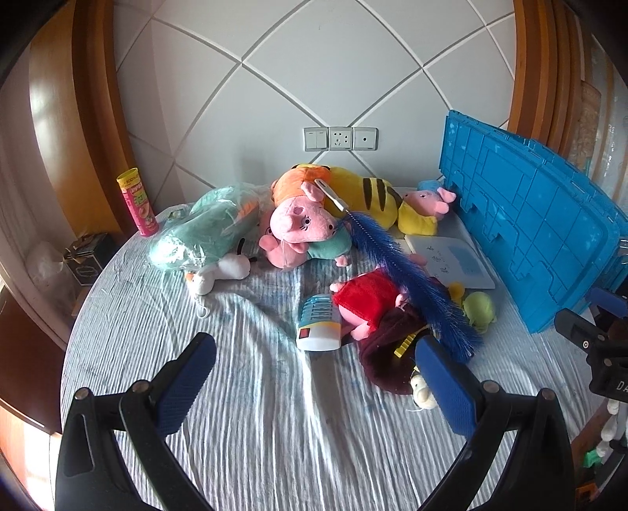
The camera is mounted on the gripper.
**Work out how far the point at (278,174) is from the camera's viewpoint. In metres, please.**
0.828 metres

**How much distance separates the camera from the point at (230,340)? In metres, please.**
0.384 metres

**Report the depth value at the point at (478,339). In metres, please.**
0.290 metres

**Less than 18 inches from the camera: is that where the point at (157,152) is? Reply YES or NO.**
NO

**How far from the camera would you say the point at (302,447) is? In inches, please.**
10.2 inches

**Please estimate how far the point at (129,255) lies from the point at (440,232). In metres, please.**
0.878 metres

